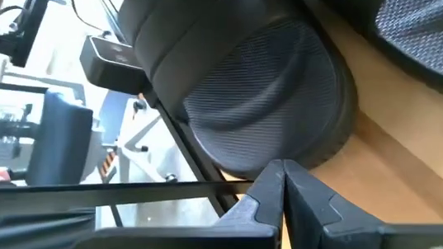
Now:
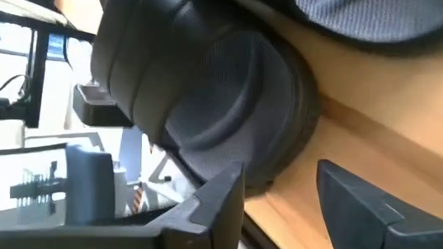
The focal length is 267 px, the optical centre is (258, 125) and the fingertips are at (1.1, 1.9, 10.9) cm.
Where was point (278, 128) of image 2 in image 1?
[315, 132]
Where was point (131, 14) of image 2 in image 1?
out of view
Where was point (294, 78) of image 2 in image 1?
[341, 86]
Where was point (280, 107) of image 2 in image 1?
[320, 111]
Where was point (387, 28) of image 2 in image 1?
out of view
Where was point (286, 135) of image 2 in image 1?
[320, 143]
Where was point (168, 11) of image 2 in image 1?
out of view
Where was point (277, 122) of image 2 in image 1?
[314, 125]
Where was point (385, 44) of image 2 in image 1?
out of view
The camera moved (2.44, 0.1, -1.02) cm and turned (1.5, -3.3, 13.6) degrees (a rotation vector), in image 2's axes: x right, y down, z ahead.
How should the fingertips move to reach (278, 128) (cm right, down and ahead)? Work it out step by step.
Same point in image 1: (315, 132)
Lens distortion: small
Without the rotation = (315, 132) rotated by (-1.5, 3.3, -13.6) degrees = (332, 123)
Shift in x = 332 - 278 = 54 px
Pixels from centre = 332 - 258 = 74 px
Depth = (focal length * move right - pixels from centre * move ahead) / shift = (267 * 2.44 - 74 * (-1.02)) / 54 = (651.48 - (-75.48)) / 54 = 726.96 / 54 = 13.5 cm
Right of the camera = (x - centre x) * depth / focal length = (278 - 258) * 13.5 / 267 = 1.0 cm
Down from the camera = (y - centre y) * depth / focal length = (128 - 125) * 13.5 / 267 = 0.2 cm
Offset = (right, down, depth) - fingertips = (1.0, 0.2, 13.5) - (1.1, 1.9, 10.9) = (-0.1, -1.7, 2.6) cm
Between the fingers? no
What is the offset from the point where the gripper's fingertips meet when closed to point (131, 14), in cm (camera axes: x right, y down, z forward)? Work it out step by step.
Same point in image 1: out of view, so can't triangulate
Depth: about 14.5 cm
Right of the camera = (x - centre x) * depth / focal length = (131 - 258) * 14.5 / 267 = -6.9 cm
Down from the camera = (y - centre y) * depth / focal length = (14 - 125) * 14.5 / 267 = -6.0 cm
Offset = (right, down, depth) - fingertips = (-6.9, -6.0, 14.5) - (1.1, 1.9, 10.9) = (-8.0, -7.9, 3.6) cm
Between the fingers? no
